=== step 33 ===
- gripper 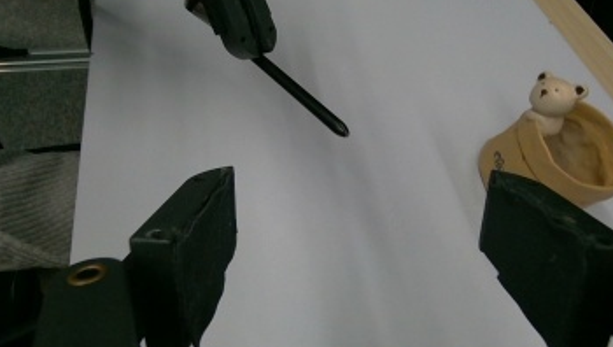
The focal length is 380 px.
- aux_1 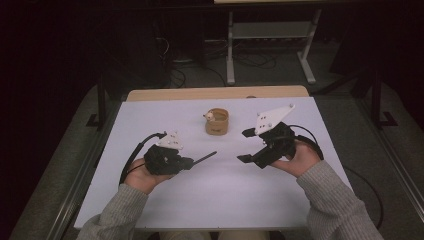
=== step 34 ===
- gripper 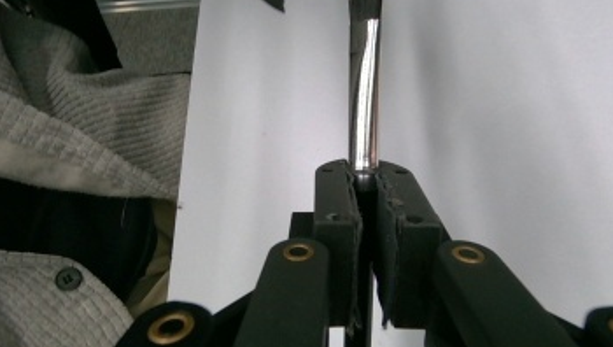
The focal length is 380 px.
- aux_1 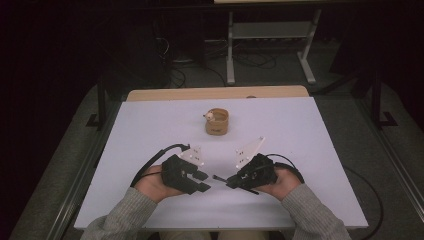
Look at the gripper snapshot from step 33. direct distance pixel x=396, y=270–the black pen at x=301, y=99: 0.145 m.
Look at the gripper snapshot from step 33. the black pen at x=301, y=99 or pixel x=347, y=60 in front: The black pen at x=301, y=99.
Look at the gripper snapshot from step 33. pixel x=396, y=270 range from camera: 0.270 m.
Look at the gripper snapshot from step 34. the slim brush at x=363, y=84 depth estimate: 0.099 m.
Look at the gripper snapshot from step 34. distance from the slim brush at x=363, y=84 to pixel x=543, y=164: 0.135 m.
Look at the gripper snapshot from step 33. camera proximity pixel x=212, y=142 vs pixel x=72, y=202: Pixel x=212, y=142.
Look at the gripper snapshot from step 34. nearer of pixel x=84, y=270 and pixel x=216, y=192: Pixel x=216, y=192.
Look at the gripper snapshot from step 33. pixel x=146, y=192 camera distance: 0.288 m.
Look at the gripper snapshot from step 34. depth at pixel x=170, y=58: 1.096 m.
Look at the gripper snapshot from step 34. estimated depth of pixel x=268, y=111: 0.214 m.
